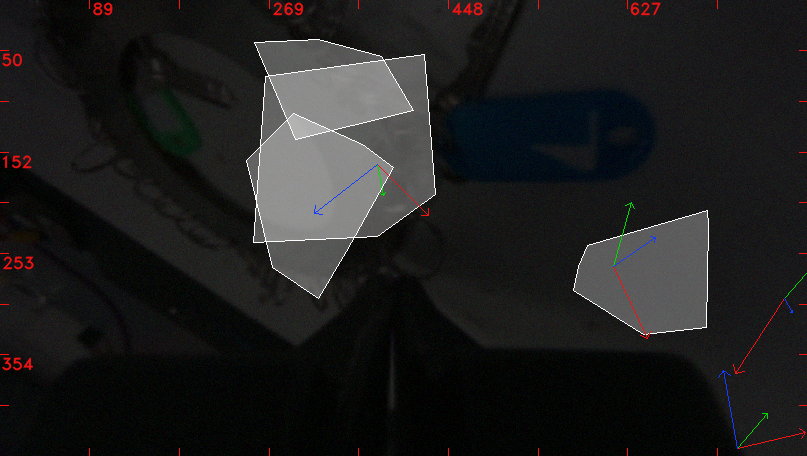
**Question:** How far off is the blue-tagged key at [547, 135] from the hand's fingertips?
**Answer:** The distance from the fingertips to the blue-tagged key at [547, 135] is 7.7 centimetres.

